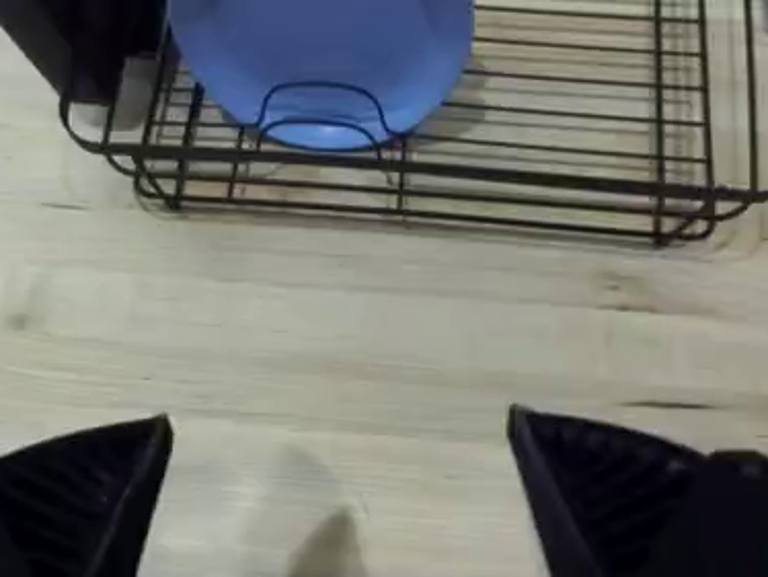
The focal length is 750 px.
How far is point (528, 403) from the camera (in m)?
0.457
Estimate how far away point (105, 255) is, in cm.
50.0
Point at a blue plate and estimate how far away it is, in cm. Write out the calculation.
Position in the image: (321, 58)
Edges: (192, 75), (458, 75)
Size in pixels = 458 − 192 = 266 px
True size ≈ 16.6 cm
Depth = focal length × true size / size in pixels = 750 × 16.6 / 266 = 46.8 cm
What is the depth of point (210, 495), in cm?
45.1
